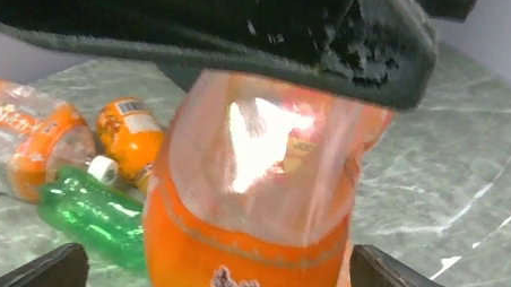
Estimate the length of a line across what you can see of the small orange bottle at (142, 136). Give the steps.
Real size ≈ 6.0 cm
Edges: (113, 157), (160, 124)
Size in the image = √((160 - 113)² + (157 - 124)²) = 57 px
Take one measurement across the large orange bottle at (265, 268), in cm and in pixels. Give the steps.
Real size ≈ 4.2 cm
Edges: (146, 246), (338, 282)
Size in the image = √((338 - 146)² + (282 - 246)²) = 195 px
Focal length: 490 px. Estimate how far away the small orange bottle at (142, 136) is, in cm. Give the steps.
Distance = focal length × real size / size in the image = 490 × 6.0 / 57 = 51.6 cm
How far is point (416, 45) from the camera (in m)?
0.08
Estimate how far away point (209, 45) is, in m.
0.09
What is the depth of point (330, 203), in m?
0.10
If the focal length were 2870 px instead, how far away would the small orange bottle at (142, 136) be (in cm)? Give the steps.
Distance = focal length × real size / size in the image = 2870 × 6.0 / 57 = 302.1 cm
